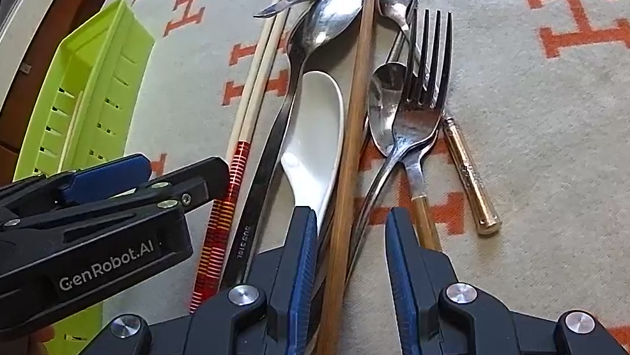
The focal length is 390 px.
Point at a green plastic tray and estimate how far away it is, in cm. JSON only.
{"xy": [77, 128], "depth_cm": 21.2}
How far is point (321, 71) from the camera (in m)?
0.186
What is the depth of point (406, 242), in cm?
10.2
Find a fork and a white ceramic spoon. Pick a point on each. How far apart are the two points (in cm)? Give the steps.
Fork: at (422, 105), depth ≈ 16.5 cm
White ceramic spoon: at (312, 151), depth ≈ 17.8 cm
Offset in the image plane ≈ 5.2 cm
Depth offset = 17.8 - 16.5 = 1.3 cm
Straight-line distance = √(offset in the image plane² + depth offset²) = √(5.2² + 1.3²) = 5.4 cm
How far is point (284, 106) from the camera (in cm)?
19.6
